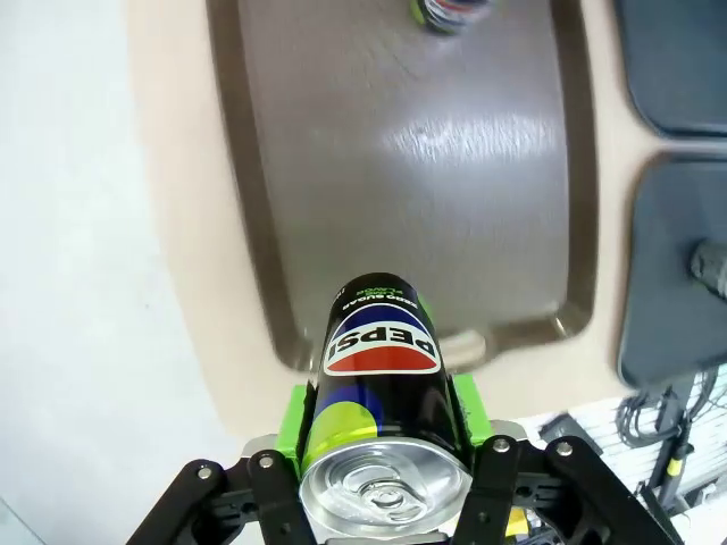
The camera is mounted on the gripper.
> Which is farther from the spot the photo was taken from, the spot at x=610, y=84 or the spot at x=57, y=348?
The spot at x=57, y=348 is farther.
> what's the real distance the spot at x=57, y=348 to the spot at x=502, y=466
Best guess: 54.0 cm.
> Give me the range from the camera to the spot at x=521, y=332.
Close to 35.3 cm.
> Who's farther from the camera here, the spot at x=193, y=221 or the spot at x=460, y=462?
The spot at x=193, y=221 sits farther back.
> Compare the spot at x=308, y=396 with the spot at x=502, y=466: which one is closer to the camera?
It looks like the spot at x=502, y=466 is nearer.
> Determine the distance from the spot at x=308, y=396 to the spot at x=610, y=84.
Just about 34.3 cm.
